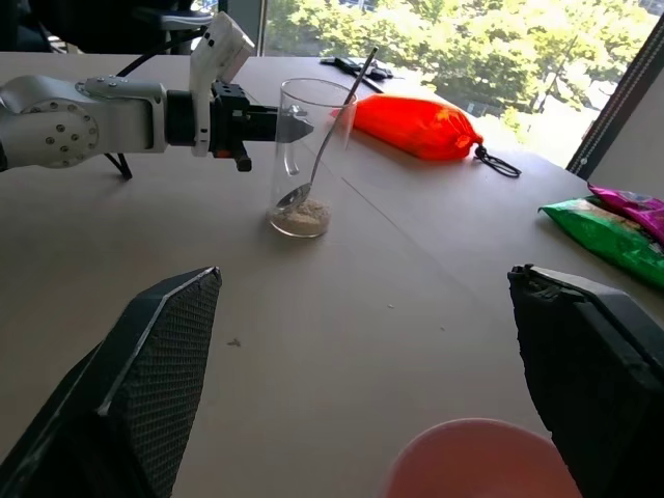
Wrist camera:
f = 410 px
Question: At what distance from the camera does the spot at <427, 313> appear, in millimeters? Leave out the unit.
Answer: 337

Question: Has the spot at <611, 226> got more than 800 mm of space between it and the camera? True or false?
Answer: False.

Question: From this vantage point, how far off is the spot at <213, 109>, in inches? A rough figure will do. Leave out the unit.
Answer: 13

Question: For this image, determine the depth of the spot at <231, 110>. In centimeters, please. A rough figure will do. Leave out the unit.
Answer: 34

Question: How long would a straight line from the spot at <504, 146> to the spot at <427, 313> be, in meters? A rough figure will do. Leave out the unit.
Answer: 0.46

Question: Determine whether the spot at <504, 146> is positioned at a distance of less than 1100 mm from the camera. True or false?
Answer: True.

